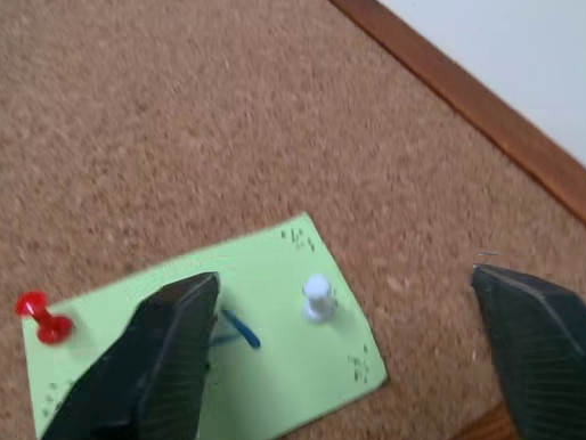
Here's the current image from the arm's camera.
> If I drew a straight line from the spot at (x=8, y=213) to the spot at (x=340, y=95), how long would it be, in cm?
Approx. 11.0 cm.
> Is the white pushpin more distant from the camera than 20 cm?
No.
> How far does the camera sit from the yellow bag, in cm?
Not in the image.
